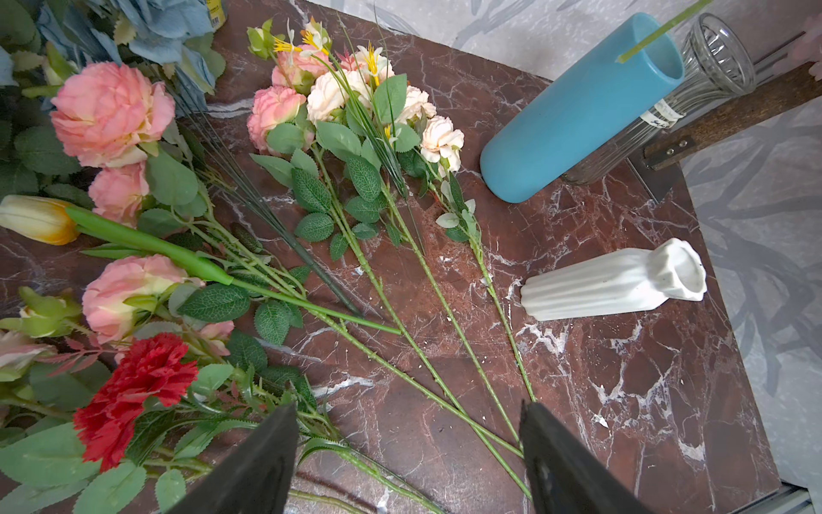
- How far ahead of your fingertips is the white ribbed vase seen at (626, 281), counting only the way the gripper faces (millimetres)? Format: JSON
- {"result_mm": 172}
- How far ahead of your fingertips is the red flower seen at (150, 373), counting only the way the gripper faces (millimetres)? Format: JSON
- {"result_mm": 62}
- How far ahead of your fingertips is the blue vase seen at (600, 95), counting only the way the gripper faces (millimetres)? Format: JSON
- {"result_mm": 247}
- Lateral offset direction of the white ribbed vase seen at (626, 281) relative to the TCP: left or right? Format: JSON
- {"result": "right"}
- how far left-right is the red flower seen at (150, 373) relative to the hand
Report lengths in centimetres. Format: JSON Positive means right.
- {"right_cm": -15.6}
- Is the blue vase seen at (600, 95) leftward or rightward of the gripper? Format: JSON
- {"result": "right"}
